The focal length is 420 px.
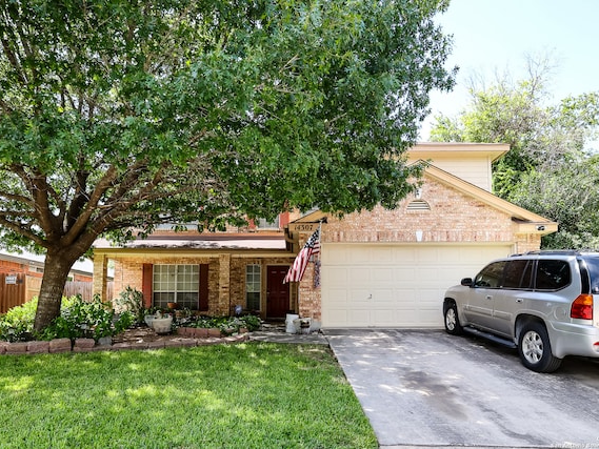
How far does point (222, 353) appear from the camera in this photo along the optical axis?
8244 mm

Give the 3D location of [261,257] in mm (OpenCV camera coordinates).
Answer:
(-1392, 1202, 15610)

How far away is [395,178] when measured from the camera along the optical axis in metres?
8.76

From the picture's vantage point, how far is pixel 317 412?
4.91m

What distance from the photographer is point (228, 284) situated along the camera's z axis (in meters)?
15.1

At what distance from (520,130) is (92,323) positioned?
22.9m

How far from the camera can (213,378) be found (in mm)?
6452

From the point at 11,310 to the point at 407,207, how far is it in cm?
1199

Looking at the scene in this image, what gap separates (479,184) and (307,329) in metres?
8.62

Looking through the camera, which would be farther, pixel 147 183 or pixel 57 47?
pixel 147 183

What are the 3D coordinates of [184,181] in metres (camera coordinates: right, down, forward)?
(-2.55, -0.96, 9.47)

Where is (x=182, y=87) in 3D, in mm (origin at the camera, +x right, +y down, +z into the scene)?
(-1458, -1707, 5310)

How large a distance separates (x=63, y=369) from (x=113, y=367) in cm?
75

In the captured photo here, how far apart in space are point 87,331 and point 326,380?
5.76 m

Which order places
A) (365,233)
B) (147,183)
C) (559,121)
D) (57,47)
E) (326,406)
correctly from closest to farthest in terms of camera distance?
(326,406) → (57,47) → (147,183) → (365,233) → (559,121)

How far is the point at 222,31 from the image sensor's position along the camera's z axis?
7.45 metres

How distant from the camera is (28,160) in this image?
5469 millimetres

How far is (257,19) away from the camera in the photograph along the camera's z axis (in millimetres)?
7149

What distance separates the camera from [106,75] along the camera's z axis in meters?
7.27

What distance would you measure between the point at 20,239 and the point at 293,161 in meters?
9.00

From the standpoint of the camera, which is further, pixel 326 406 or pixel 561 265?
pixel 561 265

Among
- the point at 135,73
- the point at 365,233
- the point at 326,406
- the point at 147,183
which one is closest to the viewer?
the point at 326,406

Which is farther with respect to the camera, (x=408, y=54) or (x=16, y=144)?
(x=408, y=54)
